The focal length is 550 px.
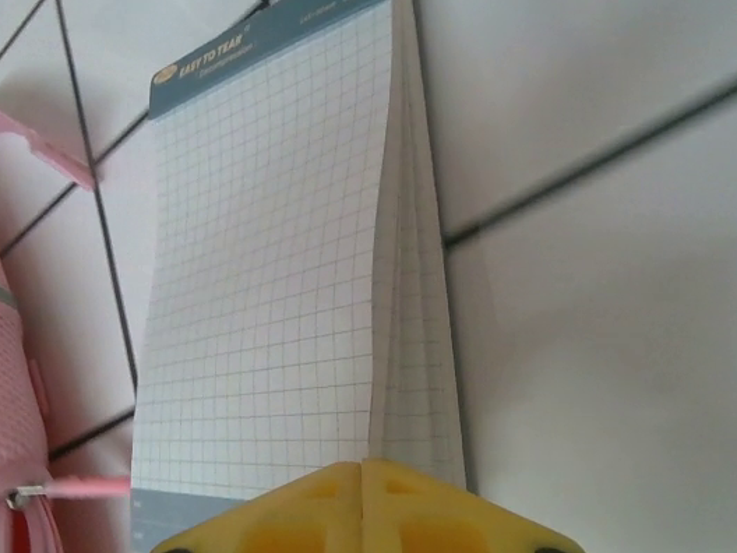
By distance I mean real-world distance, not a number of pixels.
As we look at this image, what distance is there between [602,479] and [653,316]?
0.034 meters

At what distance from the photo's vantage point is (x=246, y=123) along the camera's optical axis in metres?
0.159

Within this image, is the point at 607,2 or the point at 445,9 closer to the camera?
the point at 607,2

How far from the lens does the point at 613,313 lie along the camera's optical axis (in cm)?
11.2

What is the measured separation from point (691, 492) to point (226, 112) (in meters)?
0.148

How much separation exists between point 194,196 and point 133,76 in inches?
2.89

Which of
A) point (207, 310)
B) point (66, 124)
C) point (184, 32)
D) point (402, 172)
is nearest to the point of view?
point (402, 172)

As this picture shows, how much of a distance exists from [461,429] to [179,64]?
14.2cm

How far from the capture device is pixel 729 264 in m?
0.103

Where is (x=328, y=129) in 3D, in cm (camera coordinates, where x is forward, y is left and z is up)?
(14.2, 1.0, 3.8)

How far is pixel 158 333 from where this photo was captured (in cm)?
16.8

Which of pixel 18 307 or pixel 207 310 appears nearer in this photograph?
pixel 207 310

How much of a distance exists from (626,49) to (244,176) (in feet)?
0.328

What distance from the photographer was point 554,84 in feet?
0.404

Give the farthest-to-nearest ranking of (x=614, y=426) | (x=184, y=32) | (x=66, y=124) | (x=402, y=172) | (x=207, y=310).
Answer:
(x=66, y=124), (x=184, y=32), (x=207, y=310), (x=402, y=172), (x=614, y=426)

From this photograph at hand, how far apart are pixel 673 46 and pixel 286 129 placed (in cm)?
9.2

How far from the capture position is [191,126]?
172 mm

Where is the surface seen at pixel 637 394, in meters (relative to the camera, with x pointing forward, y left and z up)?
(0.109, -0.053, -0.023)

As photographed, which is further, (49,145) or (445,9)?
(49,145)

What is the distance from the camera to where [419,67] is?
14.0 centimetres

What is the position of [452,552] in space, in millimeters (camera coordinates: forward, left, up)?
(71, -11, -36)

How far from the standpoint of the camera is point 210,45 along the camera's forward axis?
0.170m

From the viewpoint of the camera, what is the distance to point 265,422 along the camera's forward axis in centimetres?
13.3
